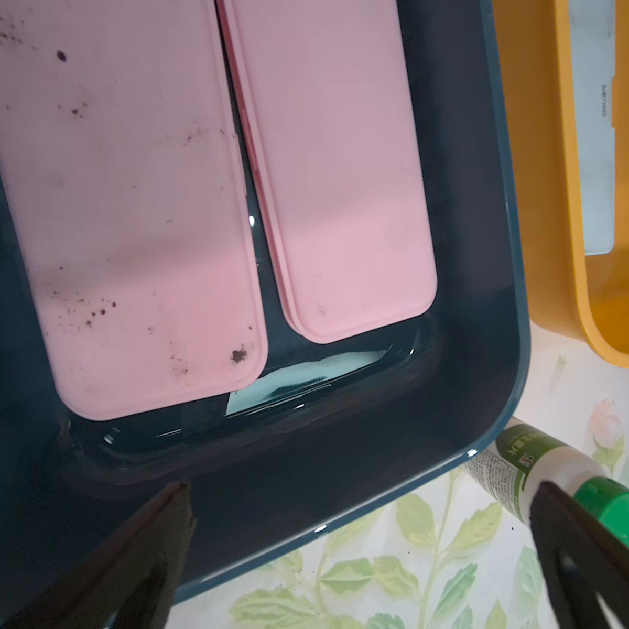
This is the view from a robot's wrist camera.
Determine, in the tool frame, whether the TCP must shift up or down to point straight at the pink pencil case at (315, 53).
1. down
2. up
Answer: 2
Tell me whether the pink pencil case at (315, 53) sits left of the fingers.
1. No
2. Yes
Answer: 2
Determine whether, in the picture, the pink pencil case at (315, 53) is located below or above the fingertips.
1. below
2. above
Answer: 2
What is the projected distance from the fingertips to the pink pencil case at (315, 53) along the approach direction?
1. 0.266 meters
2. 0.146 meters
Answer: 2
